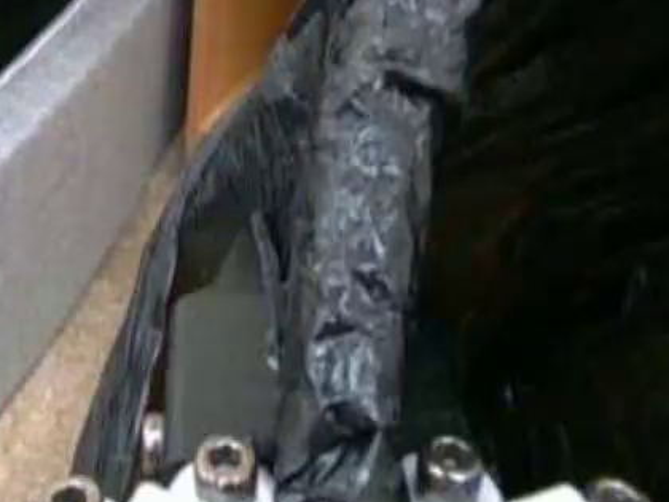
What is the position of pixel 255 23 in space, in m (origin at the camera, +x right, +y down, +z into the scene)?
(-0.079, -0.165, 0.752)

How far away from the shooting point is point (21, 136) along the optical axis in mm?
498

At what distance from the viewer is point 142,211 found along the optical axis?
2.390 feet

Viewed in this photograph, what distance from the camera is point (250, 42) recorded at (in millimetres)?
758

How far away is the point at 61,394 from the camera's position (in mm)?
594

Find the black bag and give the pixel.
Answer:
[359, 235]

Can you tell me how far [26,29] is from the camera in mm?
553

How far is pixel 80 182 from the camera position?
59.4 cm

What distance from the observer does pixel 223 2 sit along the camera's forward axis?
69.2cm

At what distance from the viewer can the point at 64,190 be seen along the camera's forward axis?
570 millimetres

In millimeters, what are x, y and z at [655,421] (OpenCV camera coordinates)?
(91, 37, 240)
